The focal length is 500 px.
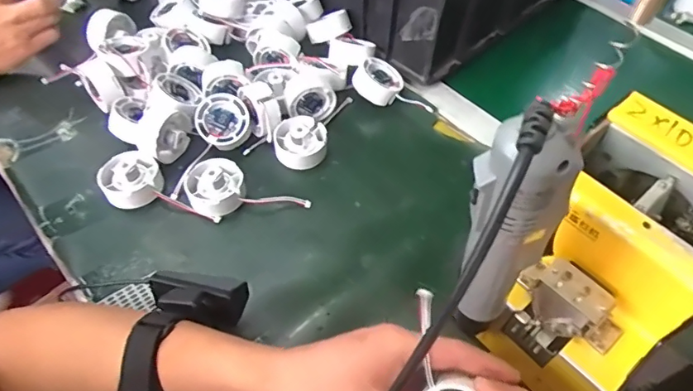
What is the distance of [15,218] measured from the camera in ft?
2.576

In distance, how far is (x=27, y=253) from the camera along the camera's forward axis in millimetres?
834

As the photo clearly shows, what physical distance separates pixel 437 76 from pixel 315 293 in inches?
12.51

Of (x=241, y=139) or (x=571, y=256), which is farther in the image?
(x=241, y=139)

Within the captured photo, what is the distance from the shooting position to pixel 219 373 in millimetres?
304

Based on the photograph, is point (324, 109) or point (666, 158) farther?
point (324, 109)

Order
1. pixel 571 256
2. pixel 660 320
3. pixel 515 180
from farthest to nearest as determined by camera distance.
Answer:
pixel 571 256, pixel 660 320, pixel 515 180

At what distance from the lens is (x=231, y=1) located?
24.55 inches

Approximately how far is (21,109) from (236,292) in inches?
14.71

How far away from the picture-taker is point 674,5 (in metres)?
0.721

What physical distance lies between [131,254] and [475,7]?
0.452 metres

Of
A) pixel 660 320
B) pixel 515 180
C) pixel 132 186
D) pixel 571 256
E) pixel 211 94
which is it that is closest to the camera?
pixel 515 180

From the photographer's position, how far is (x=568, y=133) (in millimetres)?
202

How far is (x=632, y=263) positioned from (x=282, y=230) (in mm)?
283

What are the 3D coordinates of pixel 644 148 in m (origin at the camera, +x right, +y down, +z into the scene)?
(0.216, -0.034, 0.359)

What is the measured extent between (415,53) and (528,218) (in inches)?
15.68

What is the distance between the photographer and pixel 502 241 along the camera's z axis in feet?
0.808

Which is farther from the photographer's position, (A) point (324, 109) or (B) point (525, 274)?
(A) point (324, 109)

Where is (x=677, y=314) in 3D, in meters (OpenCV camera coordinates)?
(0.201, 0.072, 0.302)

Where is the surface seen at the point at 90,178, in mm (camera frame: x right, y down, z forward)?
(-253, -17, 490)

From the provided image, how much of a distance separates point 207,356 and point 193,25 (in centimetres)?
46.5

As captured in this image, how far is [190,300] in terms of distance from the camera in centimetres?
36.2

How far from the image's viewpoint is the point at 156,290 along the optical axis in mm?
376
